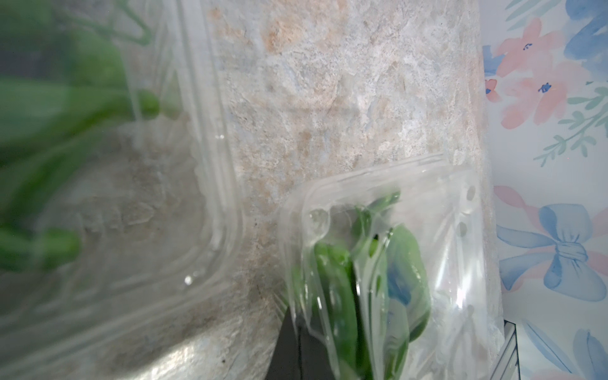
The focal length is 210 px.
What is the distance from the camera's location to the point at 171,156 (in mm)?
98

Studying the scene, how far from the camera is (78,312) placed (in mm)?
82

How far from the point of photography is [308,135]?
0.140 metres

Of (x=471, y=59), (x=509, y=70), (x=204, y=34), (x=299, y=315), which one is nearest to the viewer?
(x=299, y=315)

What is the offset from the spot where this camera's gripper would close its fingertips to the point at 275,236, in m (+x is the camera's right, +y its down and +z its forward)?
(-0.014, -0.027, 0.031)

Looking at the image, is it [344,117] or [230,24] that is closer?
[230,24]

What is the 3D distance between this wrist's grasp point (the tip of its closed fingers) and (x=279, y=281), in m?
0.035

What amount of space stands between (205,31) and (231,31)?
0.014m

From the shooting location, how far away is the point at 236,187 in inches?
4.47

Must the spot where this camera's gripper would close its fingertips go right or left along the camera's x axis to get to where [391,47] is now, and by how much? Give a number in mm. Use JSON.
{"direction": "right", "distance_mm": 84}

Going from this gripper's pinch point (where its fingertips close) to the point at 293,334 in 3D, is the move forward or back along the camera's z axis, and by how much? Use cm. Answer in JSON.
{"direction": "back", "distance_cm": 2.1}

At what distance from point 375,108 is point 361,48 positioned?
0.045m

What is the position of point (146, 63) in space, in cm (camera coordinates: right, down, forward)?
(-6.6, -5.3, 9.2)

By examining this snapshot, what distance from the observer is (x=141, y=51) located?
0.091 m

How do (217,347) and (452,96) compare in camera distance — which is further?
(452,96)

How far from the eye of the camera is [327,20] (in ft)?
0.494

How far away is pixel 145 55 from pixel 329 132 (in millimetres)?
106

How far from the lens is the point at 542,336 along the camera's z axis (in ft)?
1.223

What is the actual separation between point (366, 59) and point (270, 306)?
186 millimetres

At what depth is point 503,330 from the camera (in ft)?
1.297

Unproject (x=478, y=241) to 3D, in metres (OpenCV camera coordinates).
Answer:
(0.265, 0.066, 0.313)

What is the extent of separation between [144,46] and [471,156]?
37.5cm

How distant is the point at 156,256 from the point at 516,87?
1.720 ft

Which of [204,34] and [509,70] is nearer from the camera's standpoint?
[204,34]

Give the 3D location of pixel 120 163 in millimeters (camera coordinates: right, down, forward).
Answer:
(-74, -12, 88)

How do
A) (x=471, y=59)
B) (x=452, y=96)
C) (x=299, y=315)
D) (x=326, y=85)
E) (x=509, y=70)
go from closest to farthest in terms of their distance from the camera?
(x=299, y=315) < (x=326, y=85) < (x=452, y=96) < (x=471, y=59) < (x=509, y=70)

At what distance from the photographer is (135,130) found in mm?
90
